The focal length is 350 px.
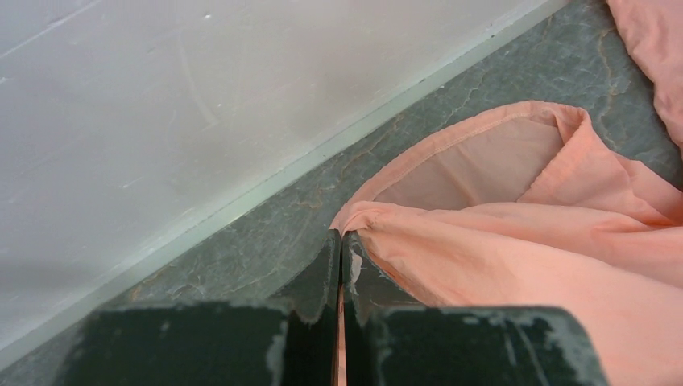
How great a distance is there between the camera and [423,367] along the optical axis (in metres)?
0.030

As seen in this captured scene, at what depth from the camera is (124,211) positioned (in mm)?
330

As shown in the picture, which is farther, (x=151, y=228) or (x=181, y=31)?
(x=151, y=228)

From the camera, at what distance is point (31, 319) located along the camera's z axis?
1.244 ft

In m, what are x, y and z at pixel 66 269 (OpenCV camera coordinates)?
(-0.284, 0.077, 0.348)

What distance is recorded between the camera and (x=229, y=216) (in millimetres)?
396

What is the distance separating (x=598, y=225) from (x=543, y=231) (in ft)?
0.165

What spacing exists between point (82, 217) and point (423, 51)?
0.379 metres

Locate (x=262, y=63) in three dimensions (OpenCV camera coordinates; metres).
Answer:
(-0.069, -0.106, 0.284)

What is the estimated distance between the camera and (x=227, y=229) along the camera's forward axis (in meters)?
0.387

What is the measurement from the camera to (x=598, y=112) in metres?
0.369

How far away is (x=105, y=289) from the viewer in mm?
389

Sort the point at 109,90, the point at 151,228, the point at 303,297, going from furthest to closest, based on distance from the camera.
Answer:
the point at 151,228 → the point at 109,90 → the point at 303,297

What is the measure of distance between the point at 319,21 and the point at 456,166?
198 millimetres

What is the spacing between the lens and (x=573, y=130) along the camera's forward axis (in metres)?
0.356

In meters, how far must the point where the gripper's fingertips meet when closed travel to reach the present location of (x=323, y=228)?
0.224

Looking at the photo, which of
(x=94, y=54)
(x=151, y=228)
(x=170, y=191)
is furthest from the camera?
(x=151, y=228)

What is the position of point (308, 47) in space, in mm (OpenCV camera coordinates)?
(-33, -125, 296)

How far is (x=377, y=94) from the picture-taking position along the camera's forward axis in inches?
16.10

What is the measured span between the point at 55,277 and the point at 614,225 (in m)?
0.517

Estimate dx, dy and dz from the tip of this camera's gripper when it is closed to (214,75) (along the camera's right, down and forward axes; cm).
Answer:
(-10.1, -11.0, 11.9)

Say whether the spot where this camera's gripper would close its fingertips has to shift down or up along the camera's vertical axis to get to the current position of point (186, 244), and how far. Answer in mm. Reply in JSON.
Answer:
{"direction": "down", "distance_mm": 39}

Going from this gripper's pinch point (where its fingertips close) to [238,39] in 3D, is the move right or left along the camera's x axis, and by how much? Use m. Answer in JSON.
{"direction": "left", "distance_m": 0.078}

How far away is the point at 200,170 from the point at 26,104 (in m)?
0.145

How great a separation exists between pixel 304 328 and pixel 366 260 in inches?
2.63

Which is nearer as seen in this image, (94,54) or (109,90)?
(94,54)

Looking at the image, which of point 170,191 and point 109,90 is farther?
point 170,191
